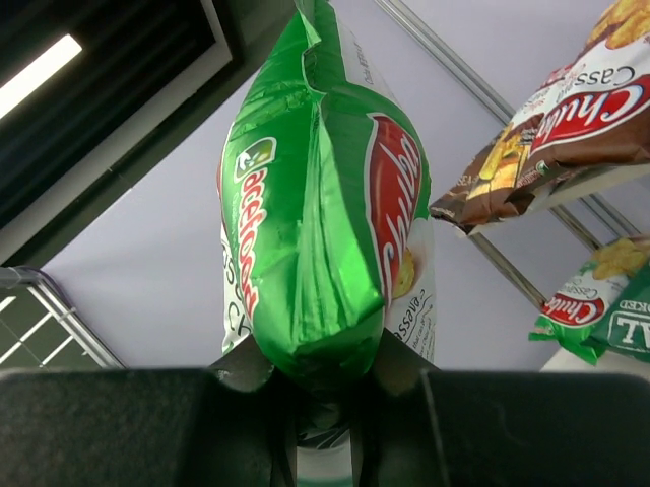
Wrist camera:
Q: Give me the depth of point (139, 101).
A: 2.28 m
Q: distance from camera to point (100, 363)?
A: 0.85 m
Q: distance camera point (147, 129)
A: 2.34 m
